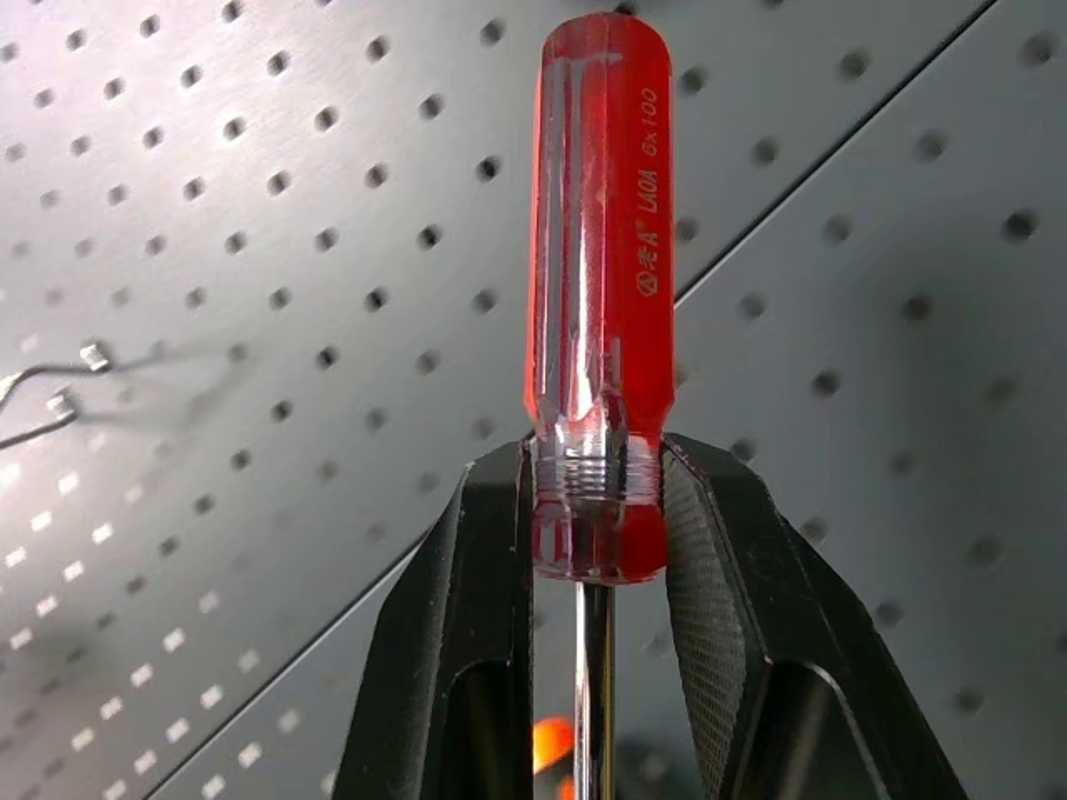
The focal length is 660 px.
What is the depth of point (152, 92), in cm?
22.9
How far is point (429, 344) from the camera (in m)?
0.20
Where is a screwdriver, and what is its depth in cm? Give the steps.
Pixel: (602, 284)
Edges: (527, 406), (669, 406)
Size in pixels = 669 - 527 = 142 px
True size ≈ 2.2 cm
Depth = focal length · true size / size in pixels = 660 · 2.2 / 142 = 10.2 cm
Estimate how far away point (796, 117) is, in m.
0.16
